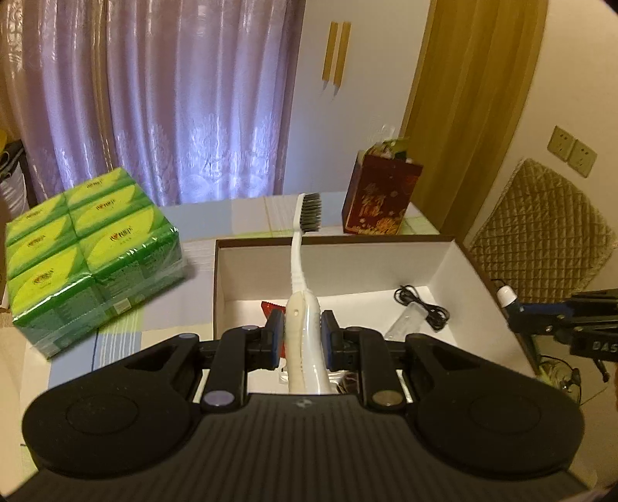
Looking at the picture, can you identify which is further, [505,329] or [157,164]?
[157,164]

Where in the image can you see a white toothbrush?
(299, 266)

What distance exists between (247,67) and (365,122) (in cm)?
71.3

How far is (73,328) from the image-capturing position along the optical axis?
0.881 ft

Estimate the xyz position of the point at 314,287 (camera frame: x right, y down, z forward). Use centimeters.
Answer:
(1.5, 5.8, 40.2)

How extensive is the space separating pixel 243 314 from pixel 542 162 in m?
0.943

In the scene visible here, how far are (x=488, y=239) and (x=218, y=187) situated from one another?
1285mm

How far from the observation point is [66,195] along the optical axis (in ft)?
1.197

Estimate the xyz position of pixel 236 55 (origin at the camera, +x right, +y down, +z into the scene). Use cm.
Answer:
(-29.1, -83.3, 103.2)

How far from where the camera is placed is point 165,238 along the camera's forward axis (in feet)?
1.117

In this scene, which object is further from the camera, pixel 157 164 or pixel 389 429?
pixel 157 164

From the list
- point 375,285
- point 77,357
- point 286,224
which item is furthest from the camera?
point 286,224

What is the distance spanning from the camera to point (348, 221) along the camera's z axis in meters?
0.520

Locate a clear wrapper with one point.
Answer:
[406, 320]

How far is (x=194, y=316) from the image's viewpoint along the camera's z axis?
14.41 inches

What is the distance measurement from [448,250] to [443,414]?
403 millimetres

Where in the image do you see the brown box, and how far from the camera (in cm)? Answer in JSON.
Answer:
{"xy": [451, 258], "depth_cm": 39.9}

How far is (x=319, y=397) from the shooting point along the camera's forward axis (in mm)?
60

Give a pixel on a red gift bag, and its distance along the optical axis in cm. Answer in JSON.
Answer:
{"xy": [381, 197], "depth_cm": 47.7}

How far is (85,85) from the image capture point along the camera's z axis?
31.32 inches

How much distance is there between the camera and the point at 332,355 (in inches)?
3.81

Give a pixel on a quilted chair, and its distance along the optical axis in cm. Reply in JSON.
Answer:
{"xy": [541, 232], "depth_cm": 64.4}
